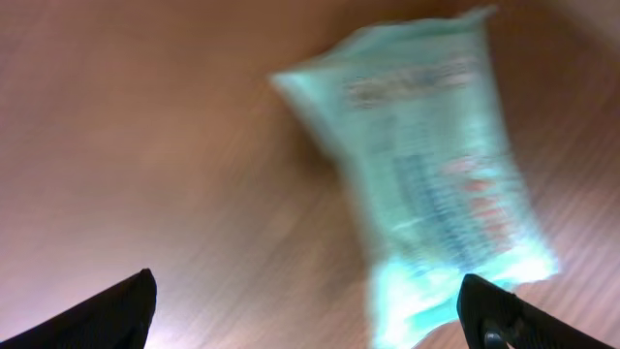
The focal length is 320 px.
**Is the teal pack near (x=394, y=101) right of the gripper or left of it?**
It's right for the teal pack near (x=394, y=101).

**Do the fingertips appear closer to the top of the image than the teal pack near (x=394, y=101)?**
No.

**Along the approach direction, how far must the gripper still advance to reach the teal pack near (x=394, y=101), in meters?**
0.054 m in the pointing direction.

